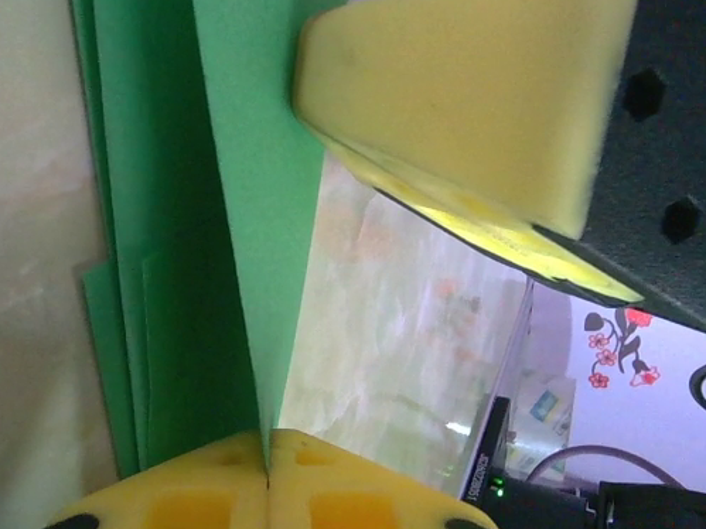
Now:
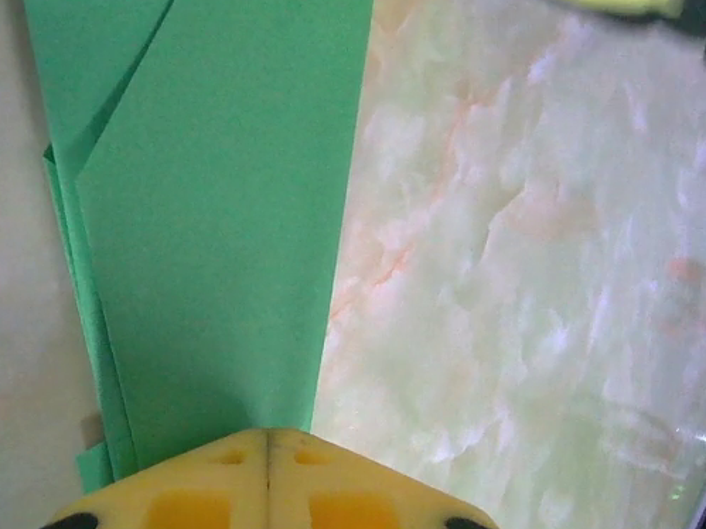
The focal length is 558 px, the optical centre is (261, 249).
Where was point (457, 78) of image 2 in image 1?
hidden
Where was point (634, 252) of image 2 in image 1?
[447, 256]
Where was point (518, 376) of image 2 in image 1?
[372, 356]
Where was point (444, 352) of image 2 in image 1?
[327, 327]
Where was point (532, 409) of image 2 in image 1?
[379, 388]
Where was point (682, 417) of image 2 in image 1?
[461, 403]
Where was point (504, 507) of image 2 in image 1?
hidden
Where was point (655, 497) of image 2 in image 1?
[442, 471]
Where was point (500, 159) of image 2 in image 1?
hidden
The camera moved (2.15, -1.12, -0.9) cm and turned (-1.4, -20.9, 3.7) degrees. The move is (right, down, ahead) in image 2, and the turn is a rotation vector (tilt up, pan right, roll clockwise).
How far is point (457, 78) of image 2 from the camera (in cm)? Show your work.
Same point in image 1: hidden, so can't triangulate
Estimated depth ≈ 12.5 cm
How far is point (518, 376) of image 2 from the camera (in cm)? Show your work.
Same point in image 1: (372, 356)
Lens distortion: small
With the camera's turn undone = (372, 356) rotated by (1.4, 20.9, -3.7) degrees = (618, 342)
Parallax in x = 618 - 518 = 100 px
Pixels from centre = 618 - 261 = 357 px
Depth = (focal length * move right - pixels from centre * move ahead) / parallax = (558 * 2.15 - 357 * (-0.9)) / 100 = (1199.7 - (-321.3)) / 100 = 1521 / 100 = 15.2 cm
